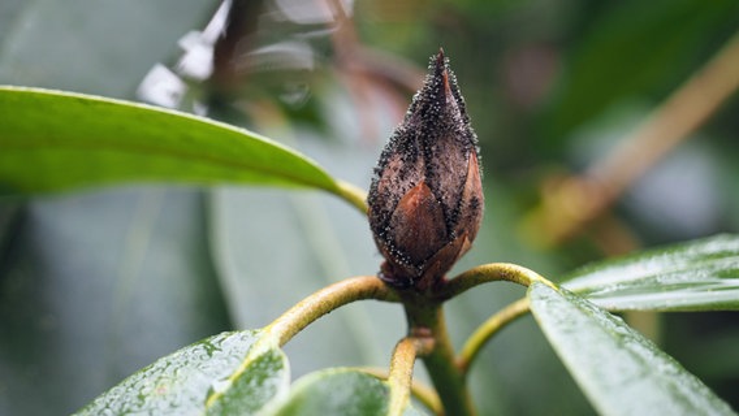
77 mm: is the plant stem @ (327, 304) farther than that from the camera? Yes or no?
Yes

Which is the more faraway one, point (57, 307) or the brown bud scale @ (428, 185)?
point (57, 307)

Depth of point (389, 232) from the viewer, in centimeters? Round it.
17

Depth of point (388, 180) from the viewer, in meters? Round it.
0.17

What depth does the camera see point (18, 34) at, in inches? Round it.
9

